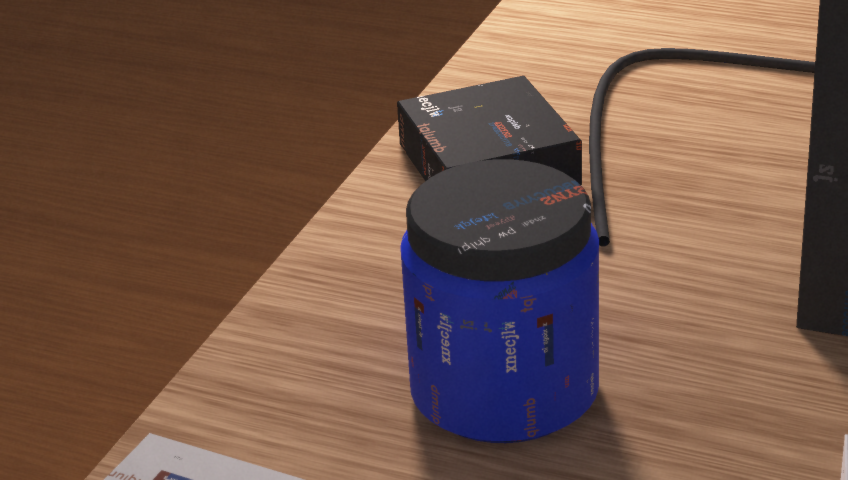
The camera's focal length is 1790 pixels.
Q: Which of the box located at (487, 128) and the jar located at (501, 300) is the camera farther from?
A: box
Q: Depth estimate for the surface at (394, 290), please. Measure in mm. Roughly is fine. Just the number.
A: 872
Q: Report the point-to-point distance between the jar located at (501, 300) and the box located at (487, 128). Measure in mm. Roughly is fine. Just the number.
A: 241
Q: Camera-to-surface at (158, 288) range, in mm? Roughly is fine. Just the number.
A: 2377
